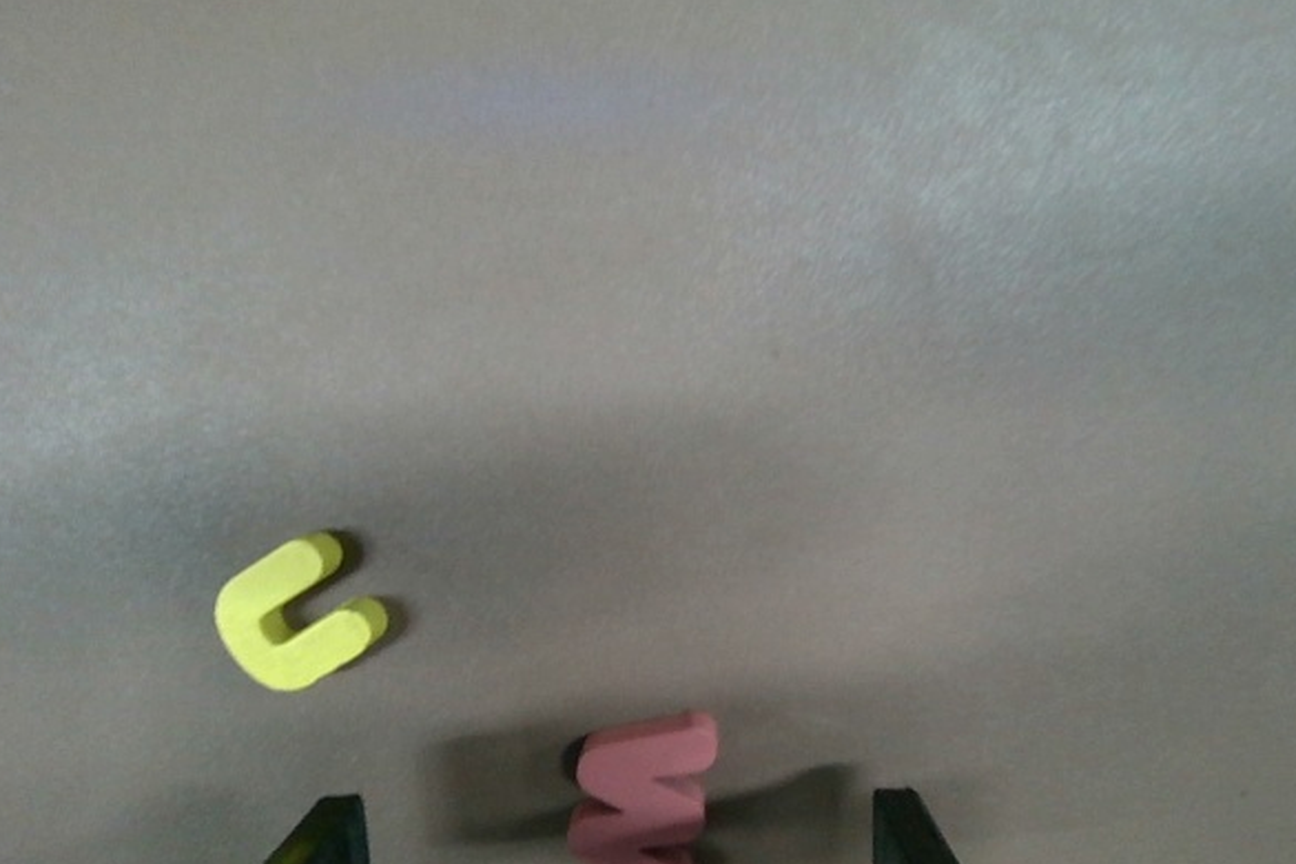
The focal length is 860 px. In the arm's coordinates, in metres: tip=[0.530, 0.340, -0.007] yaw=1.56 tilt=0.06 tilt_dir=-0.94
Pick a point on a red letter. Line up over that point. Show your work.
Red letter: at (645, 805)
Going straight down, the gripper lands at: (621, 802)
Gap right in the image: about 0.006 m
Gap up in the image: about 0.004 m
Image right, in the arm's axes = (cos(yaw), sin(yaw)) = (cos(1.56), sin(1.56)) = (0.011, 1.000)
Image up, in the arm's axes = (-sin(yaw), cos(yaw)) = (-1.000, 0.011)
Move = gap right * image right + gap up * image up = 0.006 * (0.011, 1.000) + 0.004 * (-1.000, 0.011) = (-0.004, 0.006) m
Goal = tip + move = (0.530, 0.340) + (-0.004, 0.006) = (0.526, 0.346) m
Distance to move = sqrt((-0.004)^2 + 0.006^2) = 0.007 m
Lined up before moving (within 0.02 m)? 0.007 < 0.02, so yes
